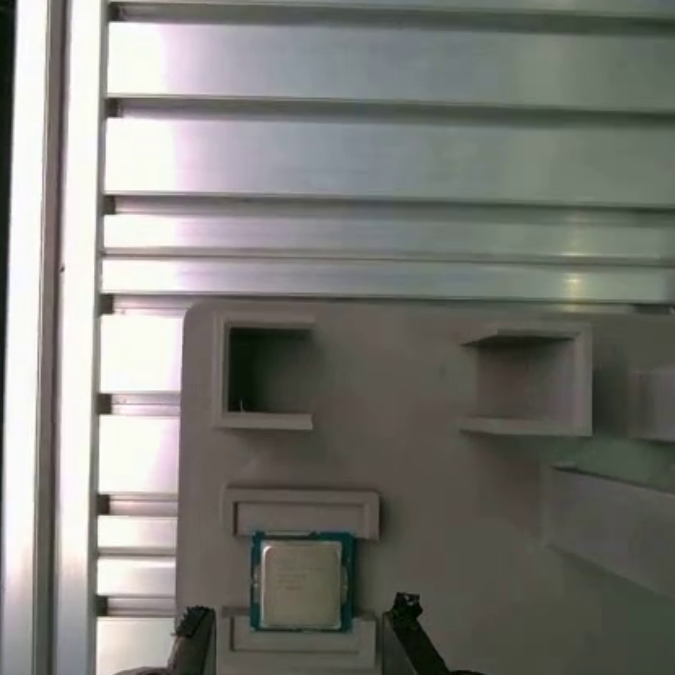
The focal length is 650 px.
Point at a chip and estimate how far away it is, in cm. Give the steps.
Position in the image: (304, 581)
Endpoints: (251, 582), (353, 582)
Size in pixels = 353 - 251 = 102 px
Actual size: about 3.8 cm
Distance = focal length * actual size / size in pixels = 650 * 3.8 / 102 = 24.2 cm
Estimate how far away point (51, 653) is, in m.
0.26
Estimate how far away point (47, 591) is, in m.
0.26
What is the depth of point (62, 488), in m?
0.26
